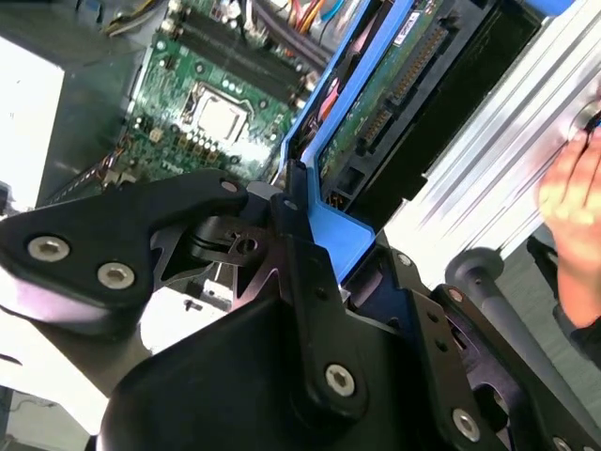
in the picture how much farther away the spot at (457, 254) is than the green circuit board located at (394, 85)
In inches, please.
about 15.6 inches
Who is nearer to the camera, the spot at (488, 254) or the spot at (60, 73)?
the spot at (60, 73)
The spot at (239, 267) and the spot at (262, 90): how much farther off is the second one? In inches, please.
about 11.0 inches
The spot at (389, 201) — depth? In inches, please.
about 5.3 inches
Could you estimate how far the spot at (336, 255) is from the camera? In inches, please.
about 5.2 inches
